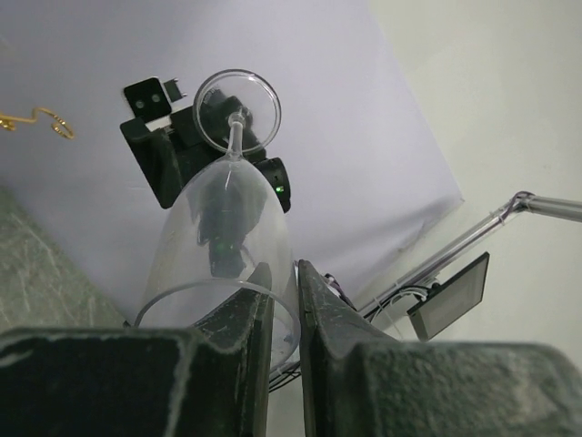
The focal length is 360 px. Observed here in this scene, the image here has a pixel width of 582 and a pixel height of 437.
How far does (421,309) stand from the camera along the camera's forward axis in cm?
73.7

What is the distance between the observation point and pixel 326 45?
0.800 meters

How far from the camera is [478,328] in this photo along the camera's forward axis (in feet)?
3.534

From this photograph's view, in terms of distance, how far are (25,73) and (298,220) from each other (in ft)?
2.167

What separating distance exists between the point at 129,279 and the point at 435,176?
81.6 cm

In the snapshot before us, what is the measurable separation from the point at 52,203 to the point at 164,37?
42.7 cm

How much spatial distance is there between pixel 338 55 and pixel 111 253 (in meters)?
0.683

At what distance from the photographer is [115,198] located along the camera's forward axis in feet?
2.542

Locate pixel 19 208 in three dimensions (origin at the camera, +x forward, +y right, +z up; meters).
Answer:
(0.713, -0.548, 0.026)

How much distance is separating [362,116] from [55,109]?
26.66 inches

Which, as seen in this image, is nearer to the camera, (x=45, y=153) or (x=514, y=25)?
(x=45, y=153)

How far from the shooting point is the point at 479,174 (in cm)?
100.9

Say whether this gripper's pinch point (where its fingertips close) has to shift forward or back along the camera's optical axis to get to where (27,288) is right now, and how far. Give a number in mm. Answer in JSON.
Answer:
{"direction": "forward", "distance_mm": 449}

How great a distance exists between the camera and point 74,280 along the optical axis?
71.7cm

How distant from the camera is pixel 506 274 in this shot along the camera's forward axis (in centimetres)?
104.8

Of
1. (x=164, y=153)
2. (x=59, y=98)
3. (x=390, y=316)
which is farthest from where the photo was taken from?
(x=390, y=316)

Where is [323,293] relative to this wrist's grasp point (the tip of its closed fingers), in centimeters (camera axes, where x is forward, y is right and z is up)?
(-3.8, 0.9, -0.4)

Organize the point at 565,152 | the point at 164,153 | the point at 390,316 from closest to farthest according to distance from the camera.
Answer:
1. the point at 164,153
2. the point at 390,316
3. the point at 565,152

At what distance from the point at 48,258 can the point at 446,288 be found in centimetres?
80.2

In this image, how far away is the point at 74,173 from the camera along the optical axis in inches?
29.82

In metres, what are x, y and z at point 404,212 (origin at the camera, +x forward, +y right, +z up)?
(0.964, 0.309, 0.023)

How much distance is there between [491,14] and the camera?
2.966 ft

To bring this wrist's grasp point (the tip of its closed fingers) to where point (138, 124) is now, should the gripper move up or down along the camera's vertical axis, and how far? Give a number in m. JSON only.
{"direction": "up", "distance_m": 0.111}

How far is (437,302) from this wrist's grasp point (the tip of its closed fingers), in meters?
0.711

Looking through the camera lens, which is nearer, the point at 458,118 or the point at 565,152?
the point at 458,118

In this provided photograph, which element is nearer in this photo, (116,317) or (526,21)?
(116,317)

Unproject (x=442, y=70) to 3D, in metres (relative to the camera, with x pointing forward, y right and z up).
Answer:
(0.909, 0.392, 0.386)
